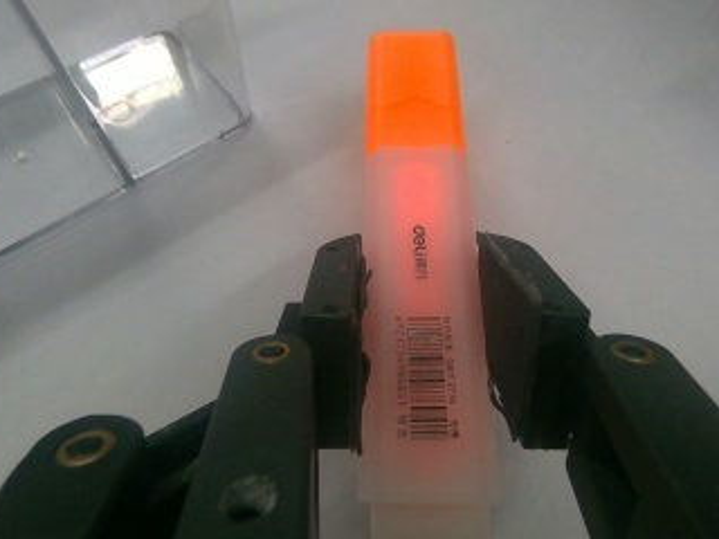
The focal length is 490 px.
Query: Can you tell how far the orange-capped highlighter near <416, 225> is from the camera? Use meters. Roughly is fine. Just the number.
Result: 0.09
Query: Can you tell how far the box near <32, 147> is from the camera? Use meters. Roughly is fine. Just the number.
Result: 0.14
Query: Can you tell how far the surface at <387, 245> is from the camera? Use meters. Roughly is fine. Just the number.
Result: 0.09
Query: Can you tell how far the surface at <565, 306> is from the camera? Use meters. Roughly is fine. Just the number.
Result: 0.07
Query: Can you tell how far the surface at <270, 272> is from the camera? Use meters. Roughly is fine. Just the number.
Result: 0.13
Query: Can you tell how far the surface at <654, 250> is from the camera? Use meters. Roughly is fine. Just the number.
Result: 0.13
